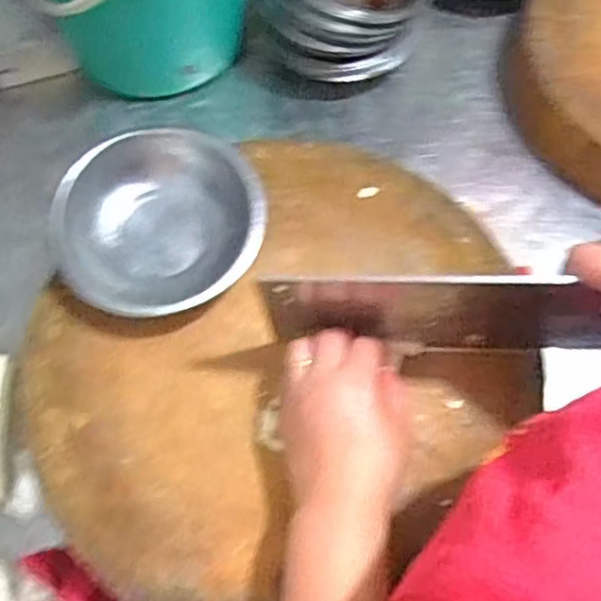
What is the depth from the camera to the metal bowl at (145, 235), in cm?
55.0
